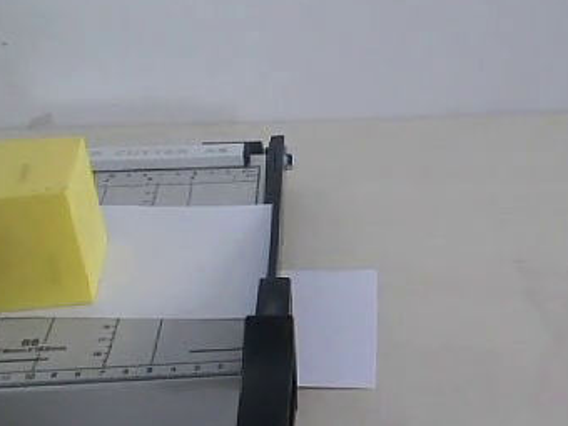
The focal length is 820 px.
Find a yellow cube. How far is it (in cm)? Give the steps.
Location: (14, 211)
Edges: (8, 141), (21, 309)
Apparent size = √((21 − 8)² + (309 − 141)²) = 169 px
Real size ≈ 8.2 cm
Depth = focal length × real size ÷ apparent size = 820 × 8.2 ÷ 169 = 39.8 cm
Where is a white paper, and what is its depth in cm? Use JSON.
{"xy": [336, 303], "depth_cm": 46.1}
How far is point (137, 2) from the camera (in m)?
0.606
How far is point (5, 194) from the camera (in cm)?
36.0
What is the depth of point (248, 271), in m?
0.420
